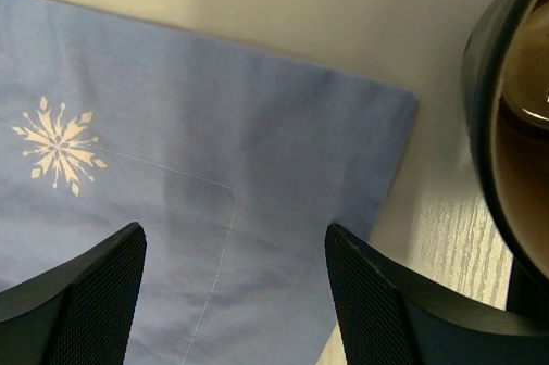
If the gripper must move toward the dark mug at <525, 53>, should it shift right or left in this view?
right

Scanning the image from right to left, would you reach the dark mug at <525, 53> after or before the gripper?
before

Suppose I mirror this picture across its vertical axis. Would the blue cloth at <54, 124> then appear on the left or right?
right

